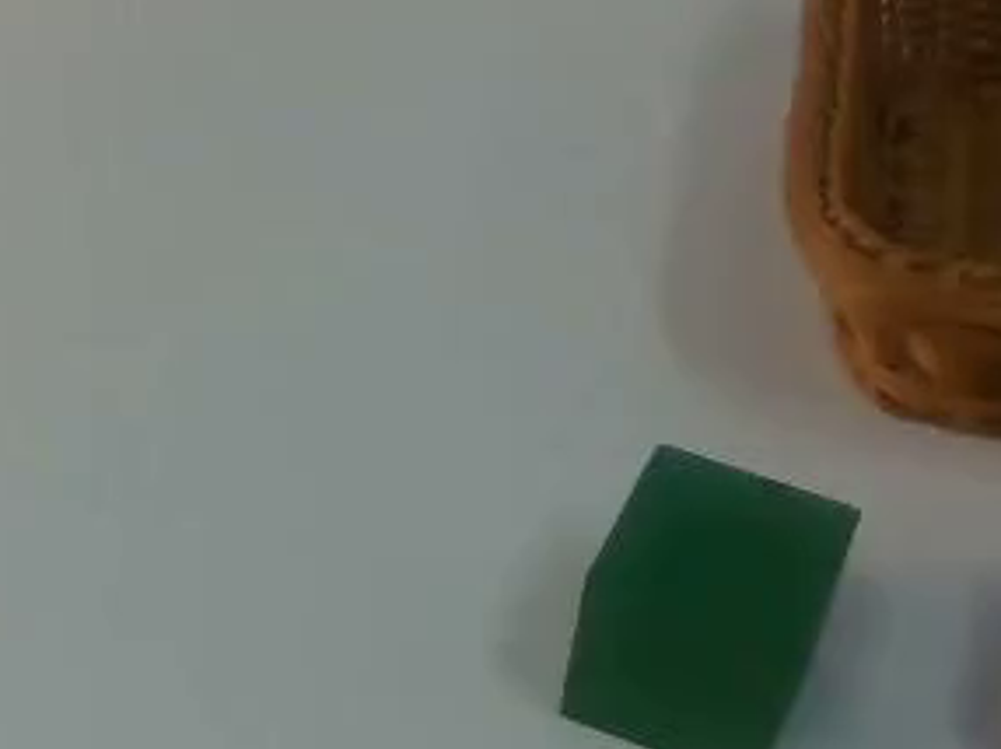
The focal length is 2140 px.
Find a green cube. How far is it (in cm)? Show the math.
Position in the image: (715, 572)
Endpoints: (588, 573), (813, 648)
Span in pixels = √((813 − 588)² + (648 − 573)²) = 237 px
Actual span ≈ 5.1 cm
Distance from the camera = focal length × actual span ÷ span in pixels = 2140 × 5.1 ÷ 237 = 46.1 cm
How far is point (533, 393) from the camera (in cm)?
58.3
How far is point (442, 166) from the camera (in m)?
0.65
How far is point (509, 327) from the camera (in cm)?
60.1
